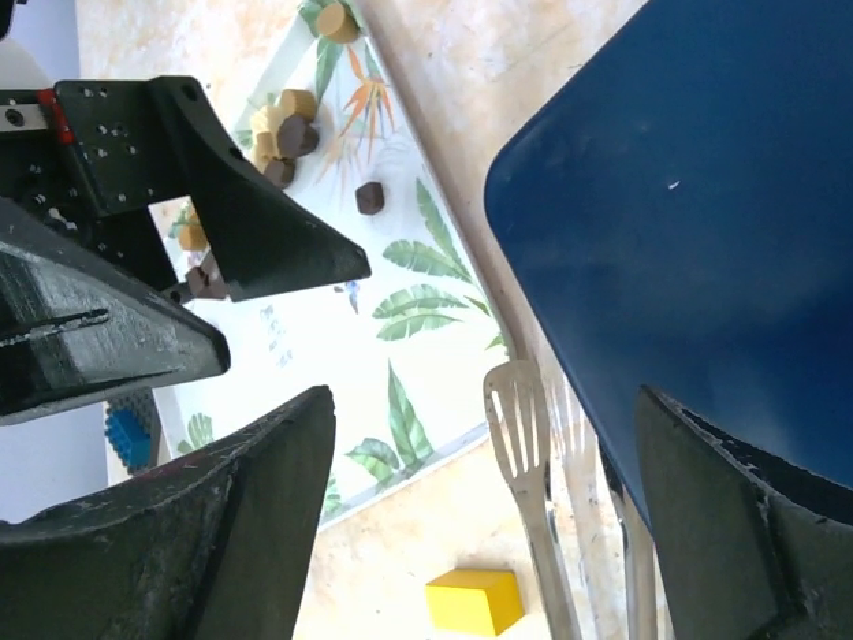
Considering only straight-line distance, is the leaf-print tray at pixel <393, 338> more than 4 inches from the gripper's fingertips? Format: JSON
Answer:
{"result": true}
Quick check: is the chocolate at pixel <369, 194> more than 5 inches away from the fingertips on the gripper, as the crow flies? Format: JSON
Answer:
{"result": true}
